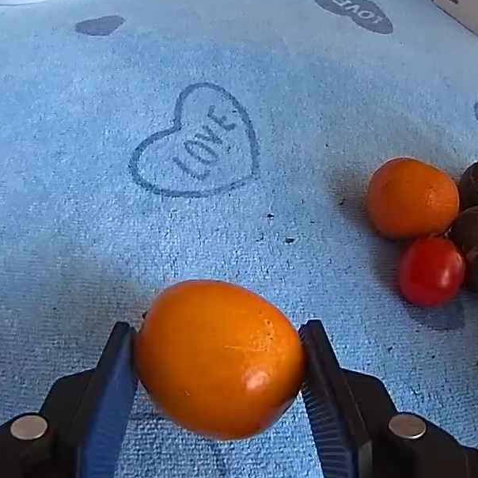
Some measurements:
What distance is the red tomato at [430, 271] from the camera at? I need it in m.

About 0.17 m.

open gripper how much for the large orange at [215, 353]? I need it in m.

Around 0.04 m, I'd say.

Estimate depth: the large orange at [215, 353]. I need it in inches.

It's roughly 4 in from the lens.

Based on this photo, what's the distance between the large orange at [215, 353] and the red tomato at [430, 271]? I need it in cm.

That's roughly 11 cm.

